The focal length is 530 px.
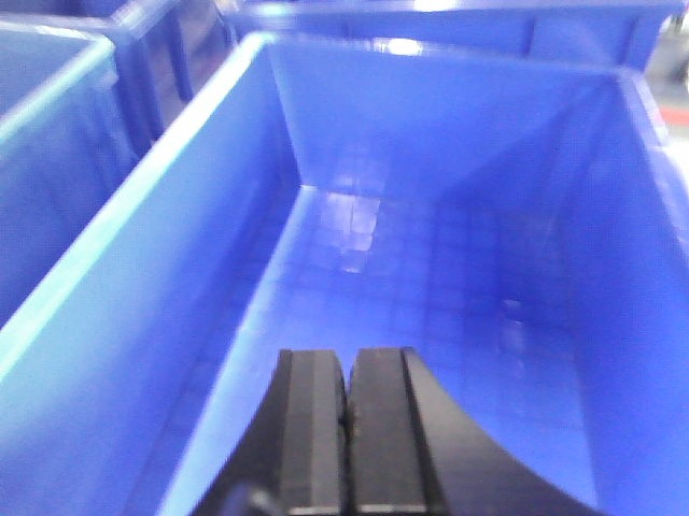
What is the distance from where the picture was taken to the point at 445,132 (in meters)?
0.54

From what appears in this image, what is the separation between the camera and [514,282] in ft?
1.68

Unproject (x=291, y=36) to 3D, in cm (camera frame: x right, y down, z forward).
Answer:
(-5.2, -20.1, 52.4)

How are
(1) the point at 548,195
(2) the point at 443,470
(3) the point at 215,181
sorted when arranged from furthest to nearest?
(1) the point at 548,195 → (3) the point at 215,181 → (2) the point at 443,470

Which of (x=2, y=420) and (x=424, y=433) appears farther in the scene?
(x=2, y=420)

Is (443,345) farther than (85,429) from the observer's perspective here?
Yes

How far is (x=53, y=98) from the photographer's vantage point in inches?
16.80

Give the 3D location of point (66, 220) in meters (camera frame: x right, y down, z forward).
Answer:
(-0.242, -0.016, 0.467)

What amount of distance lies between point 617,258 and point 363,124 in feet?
0.91

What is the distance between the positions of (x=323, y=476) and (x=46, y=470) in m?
0.25

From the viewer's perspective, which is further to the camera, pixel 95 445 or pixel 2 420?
pixel 95 445

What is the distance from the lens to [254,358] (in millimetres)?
438

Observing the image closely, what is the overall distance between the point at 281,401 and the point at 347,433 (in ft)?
0.04

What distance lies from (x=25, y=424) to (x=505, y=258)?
0.43 meters

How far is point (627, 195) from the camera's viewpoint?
0.40 metres

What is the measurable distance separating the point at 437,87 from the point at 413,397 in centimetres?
46.6

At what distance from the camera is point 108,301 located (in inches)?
11.97

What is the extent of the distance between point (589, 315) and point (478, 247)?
0.14 m

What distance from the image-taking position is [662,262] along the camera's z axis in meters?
0.33

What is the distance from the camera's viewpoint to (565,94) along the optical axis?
19.58 inches

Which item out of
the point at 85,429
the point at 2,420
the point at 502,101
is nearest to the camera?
the point at 2,420

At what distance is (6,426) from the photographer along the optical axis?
9.36 inches

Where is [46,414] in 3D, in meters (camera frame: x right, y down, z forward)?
(-0.146, 0.086, 0.263)
